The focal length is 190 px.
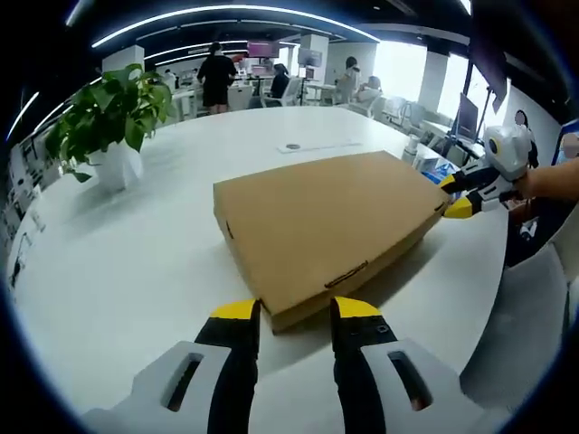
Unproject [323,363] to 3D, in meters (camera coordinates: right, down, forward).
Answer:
(0.027, 0.147, 0.145)

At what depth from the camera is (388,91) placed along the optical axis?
13.215 feet

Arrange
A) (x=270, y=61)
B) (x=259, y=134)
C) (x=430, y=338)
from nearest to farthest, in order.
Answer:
(x=430, y=338) < (x=259, y=134) < (x=270, y=61)

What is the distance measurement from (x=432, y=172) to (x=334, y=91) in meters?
3.60

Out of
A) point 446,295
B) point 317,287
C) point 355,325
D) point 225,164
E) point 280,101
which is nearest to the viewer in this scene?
point 355,325

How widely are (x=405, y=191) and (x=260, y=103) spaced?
108.56 inches

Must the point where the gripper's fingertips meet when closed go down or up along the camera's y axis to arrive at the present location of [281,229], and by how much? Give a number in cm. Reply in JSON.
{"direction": "up", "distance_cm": 4.0}

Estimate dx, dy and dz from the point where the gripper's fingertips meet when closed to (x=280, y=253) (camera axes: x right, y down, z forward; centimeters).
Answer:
(-0.8, -2.3, 0.9)

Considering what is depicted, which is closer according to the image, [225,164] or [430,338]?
[430,338]

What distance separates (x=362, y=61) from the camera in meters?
4.18

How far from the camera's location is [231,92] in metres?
2.32

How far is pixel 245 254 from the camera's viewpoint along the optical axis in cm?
13.1

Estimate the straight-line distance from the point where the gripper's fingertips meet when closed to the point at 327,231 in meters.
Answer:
0.05

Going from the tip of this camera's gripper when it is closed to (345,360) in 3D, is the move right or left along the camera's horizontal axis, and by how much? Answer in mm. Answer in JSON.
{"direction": "right", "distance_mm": 21}

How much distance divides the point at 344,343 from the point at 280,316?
58 millimetres

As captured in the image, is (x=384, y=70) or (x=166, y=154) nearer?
(x=166, y=154)

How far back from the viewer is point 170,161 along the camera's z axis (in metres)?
0.43

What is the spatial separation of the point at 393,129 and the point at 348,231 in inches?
37.81

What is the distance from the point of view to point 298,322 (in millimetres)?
179

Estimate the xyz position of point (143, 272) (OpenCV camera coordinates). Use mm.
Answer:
(-212, 80, 193)

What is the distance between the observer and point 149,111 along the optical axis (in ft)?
0.97

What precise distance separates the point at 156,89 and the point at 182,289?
0.45m

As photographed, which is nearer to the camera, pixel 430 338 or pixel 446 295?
pixel 430 338

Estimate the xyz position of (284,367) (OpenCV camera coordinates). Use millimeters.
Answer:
(-12, 147, 141)

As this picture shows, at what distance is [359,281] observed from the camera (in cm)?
15.0

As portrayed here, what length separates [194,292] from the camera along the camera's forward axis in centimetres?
19.0

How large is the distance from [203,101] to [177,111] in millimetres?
516
